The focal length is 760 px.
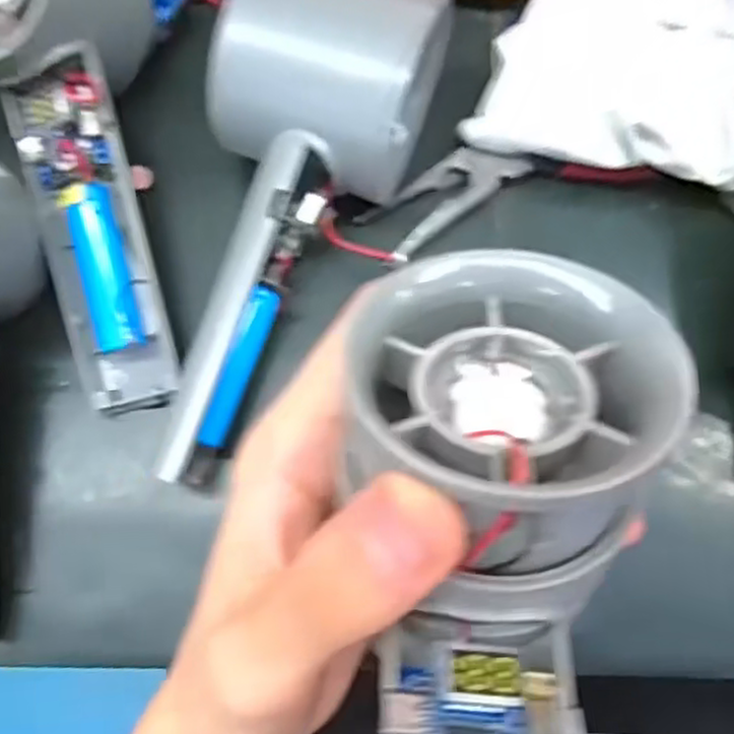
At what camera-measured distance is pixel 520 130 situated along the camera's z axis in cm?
25.8

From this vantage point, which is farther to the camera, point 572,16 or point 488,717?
point 572,16

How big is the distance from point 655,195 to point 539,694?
18.3cm

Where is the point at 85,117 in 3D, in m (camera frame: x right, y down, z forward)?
(-0.086, -0.074, 0.234)

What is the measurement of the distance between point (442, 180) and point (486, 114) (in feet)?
0.076

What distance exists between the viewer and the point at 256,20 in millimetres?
219

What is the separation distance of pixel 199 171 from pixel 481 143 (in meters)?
0.101

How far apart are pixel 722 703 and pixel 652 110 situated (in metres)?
0.330

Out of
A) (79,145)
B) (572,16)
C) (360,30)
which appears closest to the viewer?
(360,30)

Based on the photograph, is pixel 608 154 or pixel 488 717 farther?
pixel 608 154

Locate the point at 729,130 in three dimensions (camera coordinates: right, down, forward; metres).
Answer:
(0.107, -0.068, 0.254)

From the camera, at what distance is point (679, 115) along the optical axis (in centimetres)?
25.7

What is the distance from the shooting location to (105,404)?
0.798 feet

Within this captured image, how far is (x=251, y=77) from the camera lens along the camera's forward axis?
223mm

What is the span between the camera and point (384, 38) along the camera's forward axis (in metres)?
0.216

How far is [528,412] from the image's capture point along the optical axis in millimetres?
141

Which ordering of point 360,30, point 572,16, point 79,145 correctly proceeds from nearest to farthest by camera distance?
point 360,30 < point 79,145 < point 572,16

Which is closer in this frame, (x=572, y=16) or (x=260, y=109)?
(x=260, y=109)

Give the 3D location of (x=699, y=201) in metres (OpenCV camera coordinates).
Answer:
(0.103, -0.050, 0.263)

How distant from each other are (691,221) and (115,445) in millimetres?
202

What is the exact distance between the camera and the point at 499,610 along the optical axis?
0.142 m

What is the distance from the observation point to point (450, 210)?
0.858 ft

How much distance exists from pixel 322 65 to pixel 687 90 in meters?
0.118
